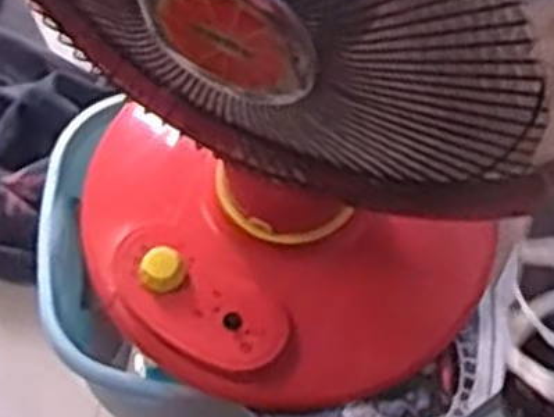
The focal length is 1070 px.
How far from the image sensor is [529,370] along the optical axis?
0.33 metres

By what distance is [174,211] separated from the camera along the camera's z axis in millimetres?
842

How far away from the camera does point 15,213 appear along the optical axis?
3.642 feet

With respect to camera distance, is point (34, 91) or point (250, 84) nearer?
point (250, 84)

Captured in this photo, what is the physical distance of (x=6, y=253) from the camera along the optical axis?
1111mm

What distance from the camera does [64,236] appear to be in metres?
0.92

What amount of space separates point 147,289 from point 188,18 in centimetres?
33.2

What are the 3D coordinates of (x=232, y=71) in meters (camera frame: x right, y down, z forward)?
(-0.022, -0.066, 0.527)

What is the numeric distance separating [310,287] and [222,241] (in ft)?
0.25

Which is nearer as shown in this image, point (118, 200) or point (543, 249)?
point (543, 249)

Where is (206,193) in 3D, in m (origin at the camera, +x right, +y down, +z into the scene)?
(-0.055, -0.011, 0.838)

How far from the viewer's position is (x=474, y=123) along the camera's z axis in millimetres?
655

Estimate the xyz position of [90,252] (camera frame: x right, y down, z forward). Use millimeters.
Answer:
(-149, 35, 854)

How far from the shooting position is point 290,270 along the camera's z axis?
80.7 cm

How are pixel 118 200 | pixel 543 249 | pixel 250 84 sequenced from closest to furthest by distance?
pixel 543 249 < pixel 250 84 < pixel 118 200

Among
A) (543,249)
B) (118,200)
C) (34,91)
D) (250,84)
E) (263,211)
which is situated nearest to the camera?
(543,249)

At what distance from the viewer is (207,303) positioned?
2.605 ft

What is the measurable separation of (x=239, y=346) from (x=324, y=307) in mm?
72

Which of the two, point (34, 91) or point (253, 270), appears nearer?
point (253, 270)

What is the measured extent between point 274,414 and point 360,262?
13.2 cm

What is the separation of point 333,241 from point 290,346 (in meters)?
0.09

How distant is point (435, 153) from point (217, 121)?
0.474ft

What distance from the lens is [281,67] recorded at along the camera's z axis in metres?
0.52
